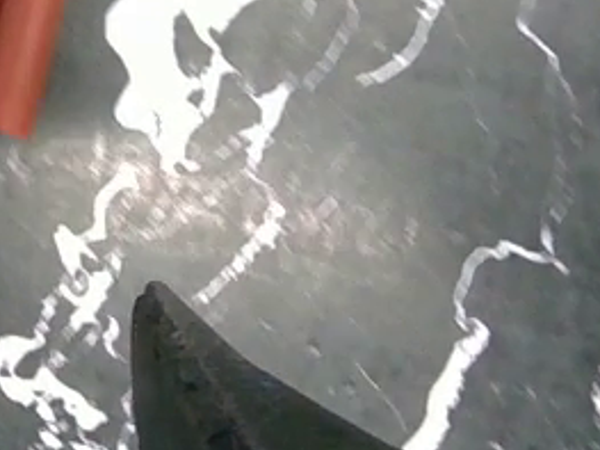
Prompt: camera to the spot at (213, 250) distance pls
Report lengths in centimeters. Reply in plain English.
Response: The spot at (213, 250) appears at a camera distance of 21.4 cm.

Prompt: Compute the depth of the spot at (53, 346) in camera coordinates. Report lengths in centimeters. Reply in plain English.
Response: Looking through the camera, the spot at (53, 346) is about 21.2 cm away.

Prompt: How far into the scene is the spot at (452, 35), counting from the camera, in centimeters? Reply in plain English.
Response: The range from the camera to the spot at (452, 35) is 20.9 cm.

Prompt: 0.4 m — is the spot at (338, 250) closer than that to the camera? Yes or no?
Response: yes

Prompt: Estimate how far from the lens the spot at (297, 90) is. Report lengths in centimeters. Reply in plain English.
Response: The spot at (297, 90) sits 20.4 cm from the camera.

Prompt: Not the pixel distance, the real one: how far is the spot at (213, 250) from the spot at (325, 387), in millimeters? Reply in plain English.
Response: As the crow flies, the spot at (213, 250) to the spot at (325, 387) is 45 mm.

